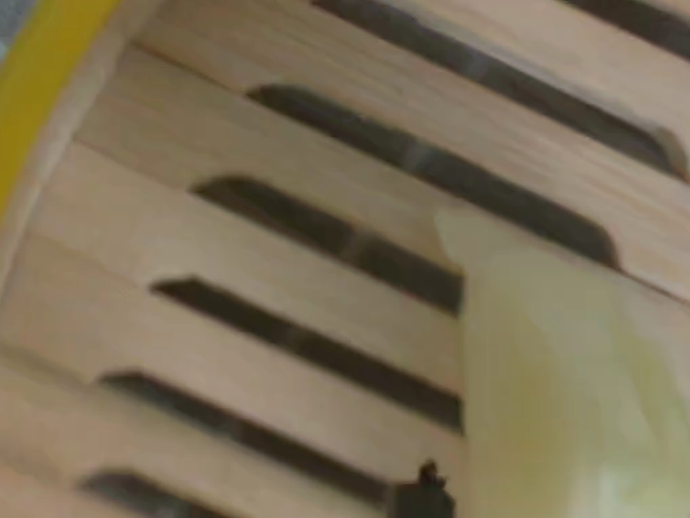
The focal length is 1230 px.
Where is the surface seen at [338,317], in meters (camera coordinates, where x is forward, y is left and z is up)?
(0.157, 0.001, -0.008)

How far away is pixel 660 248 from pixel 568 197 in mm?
13

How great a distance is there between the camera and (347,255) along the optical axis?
0.157 meters

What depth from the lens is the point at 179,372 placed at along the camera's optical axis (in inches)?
6.11

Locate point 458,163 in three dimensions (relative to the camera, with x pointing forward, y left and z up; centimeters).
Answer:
(15.8, -1.4, 1.2)

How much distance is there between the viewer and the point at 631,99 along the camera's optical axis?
160mm

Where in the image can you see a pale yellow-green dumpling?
(570, 446)

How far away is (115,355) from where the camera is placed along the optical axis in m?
0.154

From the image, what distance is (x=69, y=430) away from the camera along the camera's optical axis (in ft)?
0.504

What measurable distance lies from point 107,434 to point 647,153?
7.7 cm

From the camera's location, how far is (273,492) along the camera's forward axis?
15.6cm

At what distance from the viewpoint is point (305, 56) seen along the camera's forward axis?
0.155 m

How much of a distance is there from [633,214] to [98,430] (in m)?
0.073

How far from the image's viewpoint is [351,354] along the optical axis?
15.7cm

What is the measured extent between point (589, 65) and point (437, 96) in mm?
20
